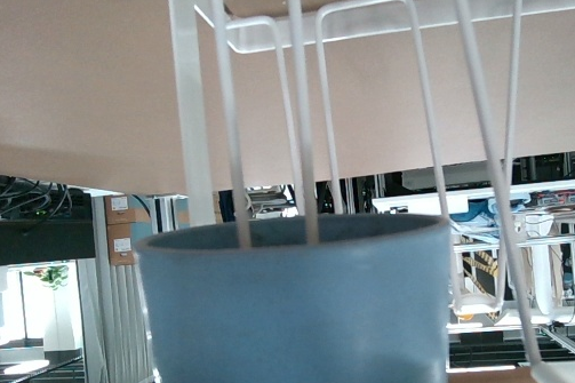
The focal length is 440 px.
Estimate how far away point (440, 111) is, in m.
0.436
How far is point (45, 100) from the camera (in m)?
0.310
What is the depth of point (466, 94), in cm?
38.7
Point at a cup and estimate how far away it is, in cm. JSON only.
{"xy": [300, 349], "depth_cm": 8.1}
